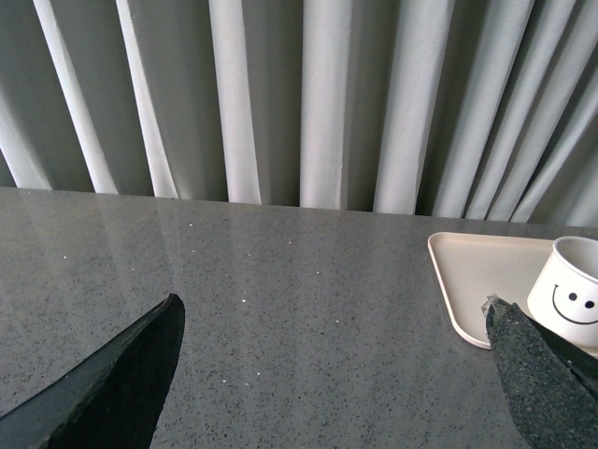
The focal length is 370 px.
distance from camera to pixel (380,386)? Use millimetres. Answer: ~360 mm
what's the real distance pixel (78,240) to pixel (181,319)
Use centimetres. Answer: ~56.1 cm
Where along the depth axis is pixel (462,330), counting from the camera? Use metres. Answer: ~0.406 m
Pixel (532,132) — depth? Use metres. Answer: ~0.541 m
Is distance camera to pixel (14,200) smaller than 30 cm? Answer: nope
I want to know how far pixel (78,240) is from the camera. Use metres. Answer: ~0.568 m
